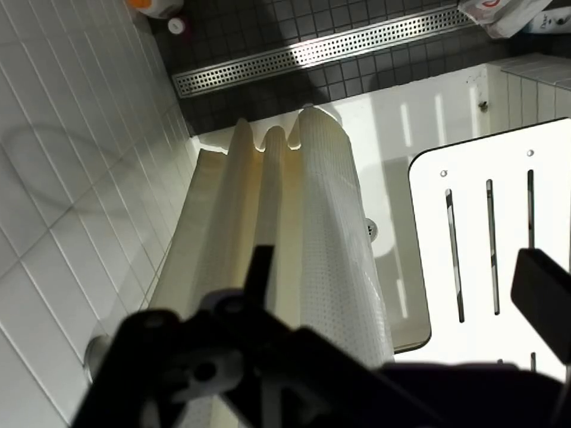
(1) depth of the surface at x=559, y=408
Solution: 7.0 cm
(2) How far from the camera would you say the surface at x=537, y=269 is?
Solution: 14.0 cm
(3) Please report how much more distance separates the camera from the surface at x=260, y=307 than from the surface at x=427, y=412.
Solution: 4.5 cm
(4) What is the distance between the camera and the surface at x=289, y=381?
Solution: 8.8 cm
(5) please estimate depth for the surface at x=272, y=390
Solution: 9.5 cm
